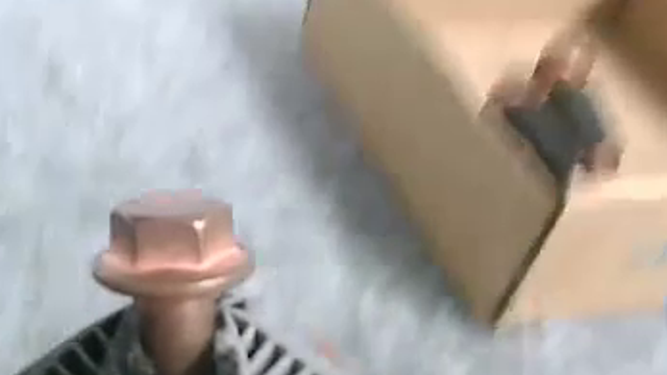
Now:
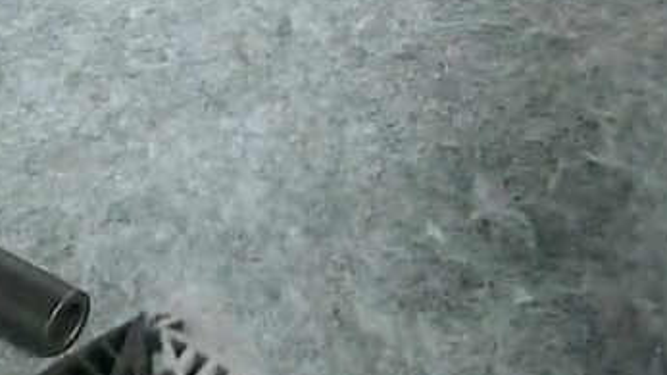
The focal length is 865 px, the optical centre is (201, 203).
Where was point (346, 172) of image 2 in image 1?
out of view
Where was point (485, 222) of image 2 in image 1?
out of view
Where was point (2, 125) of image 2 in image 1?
out of view
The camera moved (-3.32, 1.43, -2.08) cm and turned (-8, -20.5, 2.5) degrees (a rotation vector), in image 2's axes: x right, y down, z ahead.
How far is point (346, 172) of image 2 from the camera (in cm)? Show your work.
Same point in image 1: out of view, so can't triangulate
Depth: about 23.7 cm
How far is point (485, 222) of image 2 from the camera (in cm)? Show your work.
Same point in image 1: out of view, so can't triangulate
Depth: about 22.1 cm
